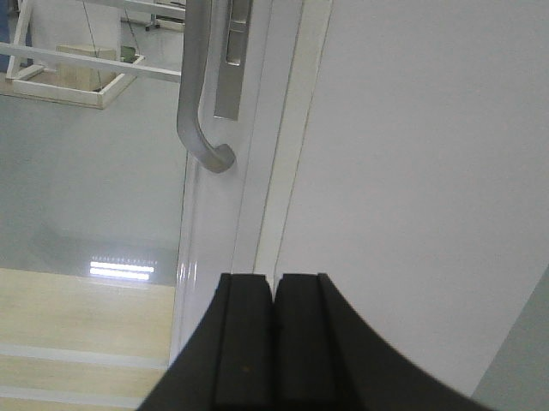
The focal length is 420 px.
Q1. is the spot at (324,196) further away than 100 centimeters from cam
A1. No

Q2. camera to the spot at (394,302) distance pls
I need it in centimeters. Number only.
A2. 65.3

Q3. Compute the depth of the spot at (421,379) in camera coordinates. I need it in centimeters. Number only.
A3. 7.2

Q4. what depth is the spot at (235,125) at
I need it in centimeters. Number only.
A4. 50.2

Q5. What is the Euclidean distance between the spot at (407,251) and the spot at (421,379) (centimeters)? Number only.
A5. 56.9

